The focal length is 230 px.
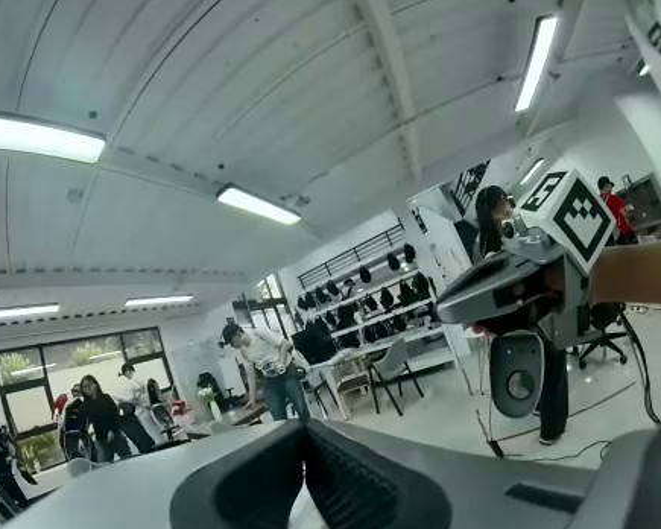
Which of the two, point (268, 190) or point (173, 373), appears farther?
point (173, 373)

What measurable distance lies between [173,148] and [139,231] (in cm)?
121.7

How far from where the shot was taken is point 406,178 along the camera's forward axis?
3719 mm

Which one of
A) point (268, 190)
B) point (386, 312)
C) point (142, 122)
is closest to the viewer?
point (142, 122)

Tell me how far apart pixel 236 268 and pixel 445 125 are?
416.5 cm

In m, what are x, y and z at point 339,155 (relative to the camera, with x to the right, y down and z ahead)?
(0.122, -1.266, 2.638)

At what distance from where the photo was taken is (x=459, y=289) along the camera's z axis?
0.240m

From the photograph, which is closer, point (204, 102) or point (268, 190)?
point (204, 102)

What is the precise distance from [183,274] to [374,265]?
3.162 meters

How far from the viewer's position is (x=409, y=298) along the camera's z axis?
10.434 ft

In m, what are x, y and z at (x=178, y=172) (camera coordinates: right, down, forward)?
(-1.297, -0.862, 1.748)

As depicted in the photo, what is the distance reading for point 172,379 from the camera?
395.5 cm

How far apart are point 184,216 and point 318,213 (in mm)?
2030

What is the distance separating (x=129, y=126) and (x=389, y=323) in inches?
141.14

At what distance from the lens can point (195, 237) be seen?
2822 millimetres

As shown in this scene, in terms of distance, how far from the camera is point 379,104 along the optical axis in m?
2.097

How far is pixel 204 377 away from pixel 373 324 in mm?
3743

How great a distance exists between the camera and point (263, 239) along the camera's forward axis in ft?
12.128

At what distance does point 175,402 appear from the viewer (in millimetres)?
3752

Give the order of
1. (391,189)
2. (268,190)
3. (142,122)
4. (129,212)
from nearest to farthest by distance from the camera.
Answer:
(142,122) → (129,212) → (268,190) → (391,189)

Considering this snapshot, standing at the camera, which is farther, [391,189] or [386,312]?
[391,189]

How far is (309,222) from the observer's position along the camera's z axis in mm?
3905

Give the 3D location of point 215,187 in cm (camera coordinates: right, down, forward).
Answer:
(-112.3, -80.1, 211.5)
